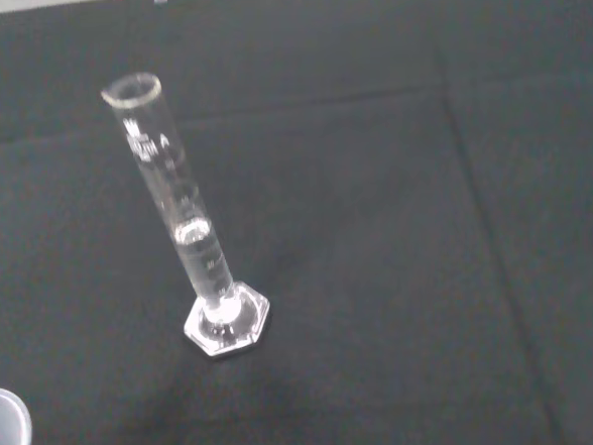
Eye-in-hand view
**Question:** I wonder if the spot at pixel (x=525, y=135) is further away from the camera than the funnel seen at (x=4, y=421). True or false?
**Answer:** True

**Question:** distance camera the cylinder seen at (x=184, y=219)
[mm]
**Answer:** 361

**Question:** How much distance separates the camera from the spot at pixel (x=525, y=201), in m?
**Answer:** 0.482

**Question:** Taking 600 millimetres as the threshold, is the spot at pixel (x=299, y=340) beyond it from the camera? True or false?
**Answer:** False

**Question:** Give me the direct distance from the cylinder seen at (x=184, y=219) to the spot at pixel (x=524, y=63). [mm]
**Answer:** 422

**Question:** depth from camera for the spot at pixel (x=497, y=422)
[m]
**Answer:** 0.359

